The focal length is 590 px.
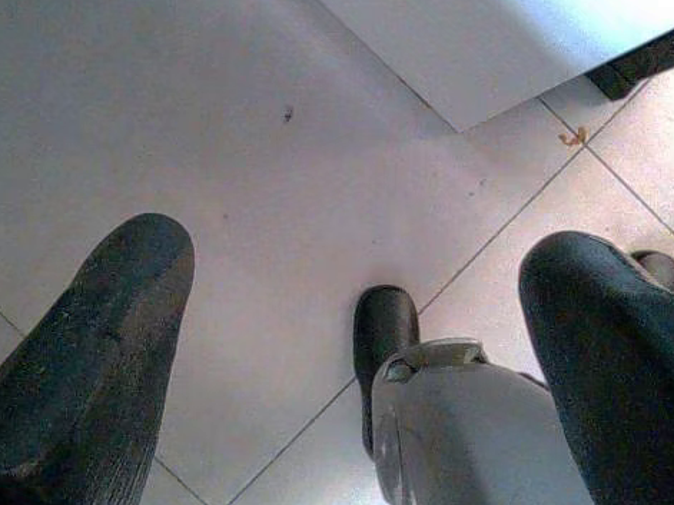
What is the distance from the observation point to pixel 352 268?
626 millimetres

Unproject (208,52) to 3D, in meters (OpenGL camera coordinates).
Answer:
(-0.137, 0.212, -0.606)

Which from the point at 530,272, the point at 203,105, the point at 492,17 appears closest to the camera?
the point at 530,272

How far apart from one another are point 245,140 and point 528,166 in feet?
0.99

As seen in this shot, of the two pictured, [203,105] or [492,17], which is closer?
[492,17]

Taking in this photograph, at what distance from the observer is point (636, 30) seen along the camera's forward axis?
276mm

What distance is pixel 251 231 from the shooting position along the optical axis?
617 millimetres

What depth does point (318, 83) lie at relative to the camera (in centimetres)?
61.1

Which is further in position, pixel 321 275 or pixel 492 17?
pixel 321 275

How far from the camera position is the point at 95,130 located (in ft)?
2.00

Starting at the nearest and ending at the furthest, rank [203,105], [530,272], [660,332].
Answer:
[660,332]
[530,272]
[203,105]

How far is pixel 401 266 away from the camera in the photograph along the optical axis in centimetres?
62.8

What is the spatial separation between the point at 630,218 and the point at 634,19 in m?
0.41

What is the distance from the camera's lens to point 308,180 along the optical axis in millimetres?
617

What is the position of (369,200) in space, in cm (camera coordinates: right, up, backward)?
(3.4, 5.5, -62.1)

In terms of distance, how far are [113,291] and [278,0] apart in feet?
1.96

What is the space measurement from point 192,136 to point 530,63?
0.37 meters

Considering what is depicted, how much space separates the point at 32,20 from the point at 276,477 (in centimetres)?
55.8

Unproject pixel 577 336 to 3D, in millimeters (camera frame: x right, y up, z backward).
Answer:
(35, -12, -87)

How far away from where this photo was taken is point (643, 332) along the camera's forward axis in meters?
0.07

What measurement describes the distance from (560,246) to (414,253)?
533 millimetres

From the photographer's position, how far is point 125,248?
8.8 centimetres

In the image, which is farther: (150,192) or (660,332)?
(150,192)
